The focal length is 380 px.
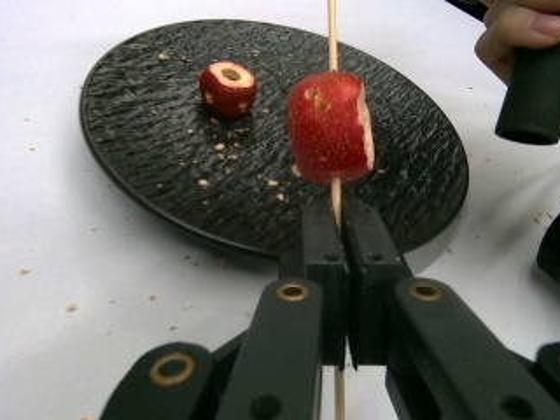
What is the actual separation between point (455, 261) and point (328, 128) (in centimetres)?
13.9

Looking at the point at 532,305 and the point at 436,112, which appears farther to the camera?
the point at 436,112

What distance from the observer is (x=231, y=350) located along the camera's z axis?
2.73 inches

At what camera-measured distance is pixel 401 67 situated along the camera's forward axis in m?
0.332

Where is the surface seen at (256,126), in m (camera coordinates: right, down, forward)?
(-0.013, -0.047, 0.216)

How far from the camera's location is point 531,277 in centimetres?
19.1

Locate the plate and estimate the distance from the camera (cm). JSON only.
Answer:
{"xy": [146, 147], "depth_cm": 17.8}

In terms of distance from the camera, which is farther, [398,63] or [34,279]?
[398,63]

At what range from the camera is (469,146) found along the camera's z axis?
26.6cm

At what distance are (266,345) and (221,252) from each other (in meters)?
0.111

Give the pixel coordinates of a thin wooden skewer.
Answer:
[333, 35]

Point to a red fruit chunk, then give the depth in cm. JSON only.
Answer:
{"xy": [331, 126], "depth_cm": 8.2}

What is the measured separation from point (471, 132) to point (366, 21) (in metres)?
0.185

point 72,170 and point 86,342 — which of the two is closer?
point 86,342

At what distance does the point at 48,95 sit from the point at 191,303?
151 mm

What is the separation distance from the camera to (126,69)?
0.210 m

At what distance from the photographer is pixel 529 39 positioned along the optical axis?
0.138 metres

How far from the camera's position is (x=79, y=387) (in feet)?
0.401

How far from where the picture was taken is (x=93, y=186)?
17.7 centimetres

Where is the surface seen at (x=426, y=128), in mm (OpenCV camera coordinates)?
(92, -51, 234)
